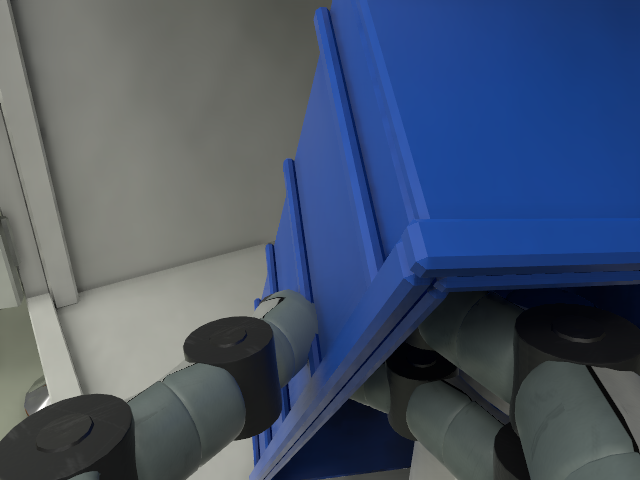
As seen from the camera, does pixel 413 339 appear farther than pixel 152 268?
No

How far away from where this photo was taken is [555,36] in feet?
0.295

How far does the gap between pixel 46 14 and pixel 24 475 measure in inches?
14.80

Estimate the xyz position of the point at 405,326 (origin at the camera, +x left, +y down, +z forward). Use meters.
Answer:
(-0.012, 0.012, 0.070)

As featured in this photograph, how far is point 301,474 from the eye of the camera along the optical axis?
0.245 meters

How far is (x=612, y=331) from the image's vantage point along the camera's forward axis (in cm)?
7.4

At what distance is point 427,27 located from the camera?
0.274ft

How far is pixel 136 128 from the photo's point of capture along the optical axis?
1.381ft

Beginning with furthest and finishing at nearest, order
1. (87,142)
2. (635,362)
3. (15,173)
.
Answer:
(87,142) > (15,173) > (635,362)

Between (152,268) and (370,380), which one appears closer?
(370,380)

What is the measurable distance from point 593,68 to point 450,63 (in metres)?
0.028

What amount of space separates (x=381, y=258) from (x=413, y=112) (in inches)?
0.84

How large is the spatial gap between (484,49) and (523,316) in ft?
0.145

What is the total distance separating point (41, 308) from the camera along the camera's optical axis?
0.397 meters

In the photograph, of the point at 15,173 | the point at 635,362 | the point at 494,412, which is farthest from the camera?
the point at 15,173

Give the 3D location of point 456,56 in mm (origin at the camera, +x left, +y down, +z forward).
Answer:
(-22, -29, 81)

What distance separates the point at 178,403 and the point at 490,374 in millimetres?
52

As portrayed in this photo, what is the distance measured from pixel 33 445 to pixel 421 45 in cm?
8.6

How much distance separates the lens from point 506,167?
2.76 inches

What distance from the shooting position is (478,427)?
0.300 ft

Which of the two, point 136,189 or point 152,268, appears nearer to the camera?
point 136,189

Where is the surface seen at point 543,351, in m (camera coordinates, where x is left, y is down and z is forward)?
(-0.031, 0.016, 0.071)

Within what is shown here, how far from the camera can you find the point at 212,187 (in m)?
0.481
